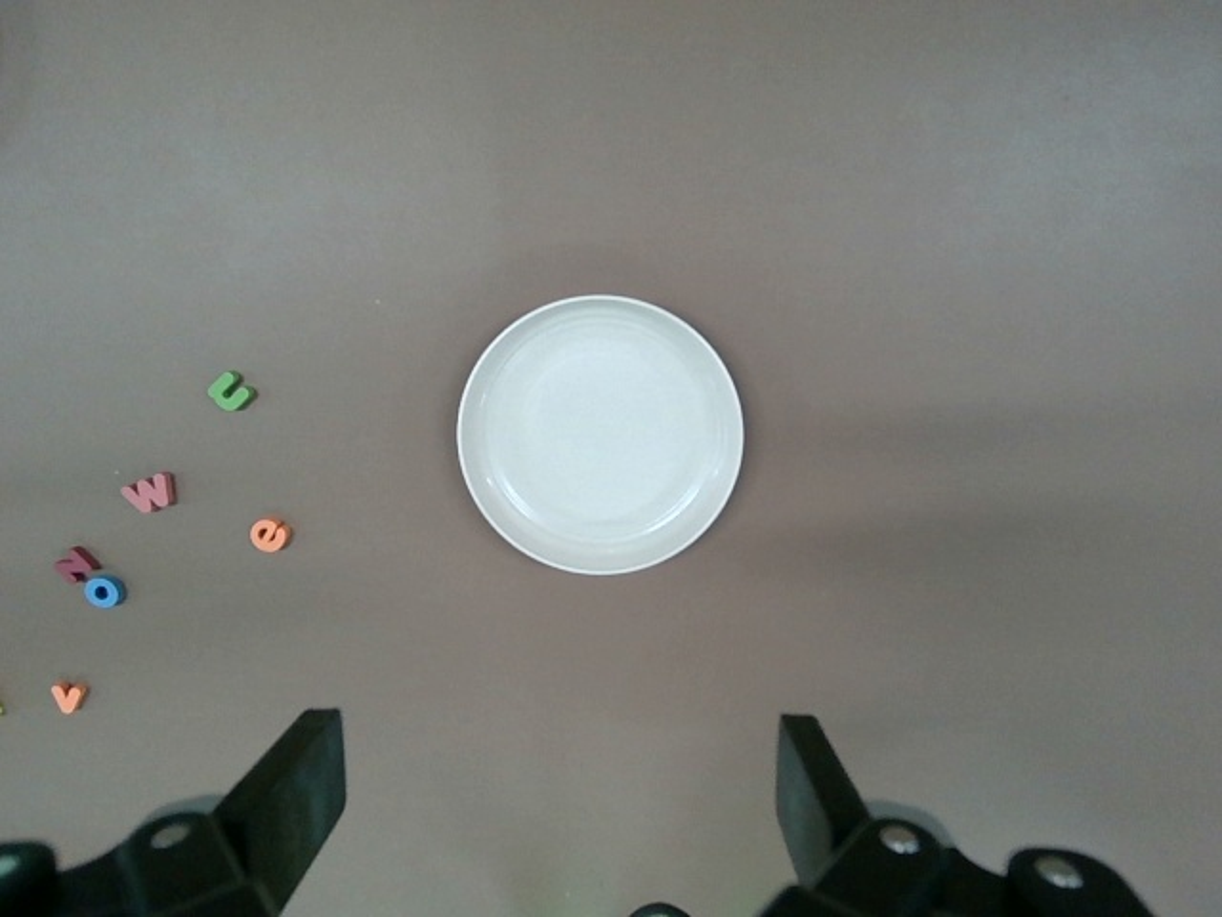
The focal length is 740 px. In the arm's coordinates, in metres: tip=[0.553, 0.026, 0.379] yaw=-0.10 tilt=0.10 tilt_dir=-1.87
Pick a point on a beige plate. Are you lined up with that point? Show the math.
Beige plate: at (600, 432)
Where the gripper would land: (605, 432)
Offset right in the image ≈ -0.004 m
Offset up in the image ≈ 0.000 m
Image right, in the arm's axes = (cos(yaw), sin(yaw)) = (cos(-0.10), sin(-0.10)) = (0.995, -0.100)
Image up, in the arm's axes = (-sin(yaw), cos(yaw)) = (0.100, 0.995)
Move = offset right * image right + offset up * image up = -0.004 * (0.995, -0.100) + 0.000 * (0.100, 0.995) = (-0.004, 0.000) m
Target = tip + move = (0.553, 0.026) + (-0.004, 0.000) = (0.549, 0.026) m
Distance to move = sqrt((-0.004)^2 + 0.000^2) = 0.004 m
Lined up (within 0.02 m)? 0.004 < 0.02, so yes
